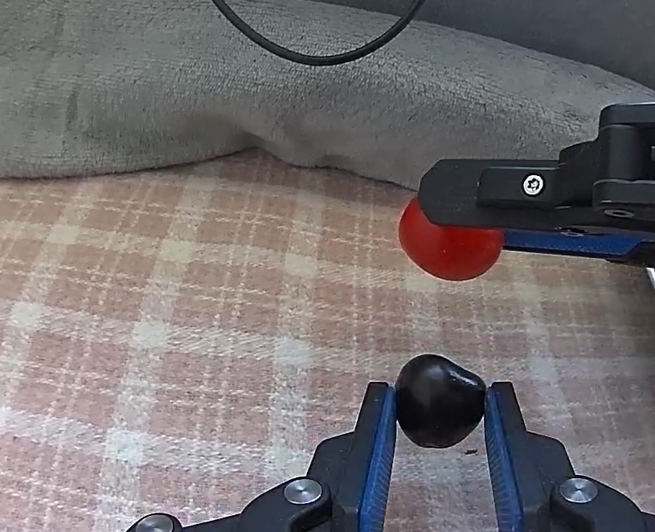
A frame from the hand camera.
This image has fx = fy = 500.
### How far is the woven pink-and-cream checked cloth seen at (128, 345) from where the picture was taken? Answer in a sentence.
From where the picture was taken, the woven pink-and-cream checked cloth seen at (128, 345) is about 15.3 centimetres away.

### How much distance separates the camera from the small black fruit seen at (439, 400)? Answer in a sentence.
Judging by eye, the small black fruit seen at (439, 400) is 11.7 centimetres from the camera.

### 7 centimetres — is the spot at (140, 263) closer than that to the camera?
no

